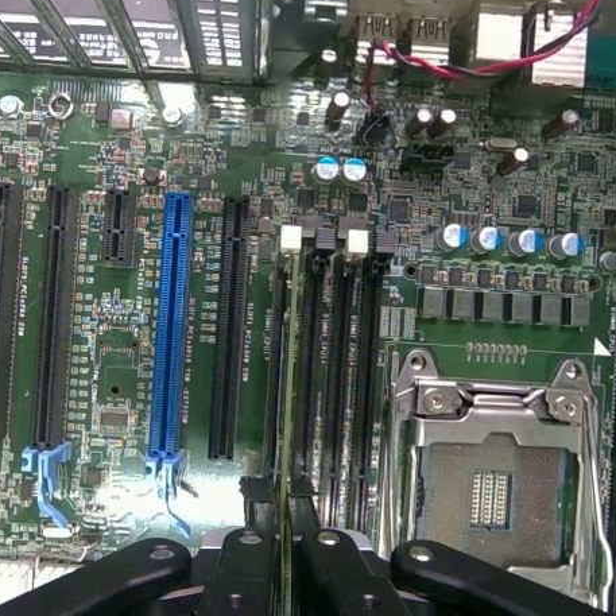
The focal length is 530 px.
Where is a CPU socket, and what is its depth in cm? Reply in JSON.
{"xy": [496, 481], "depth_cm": 18.5}
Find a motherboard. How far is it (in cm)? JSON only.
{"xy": [134, 131], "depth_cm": 19.0}
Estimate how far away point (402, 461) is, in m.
0.18
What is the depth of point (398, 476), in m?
0.18
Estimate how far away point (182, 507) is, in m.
0.19
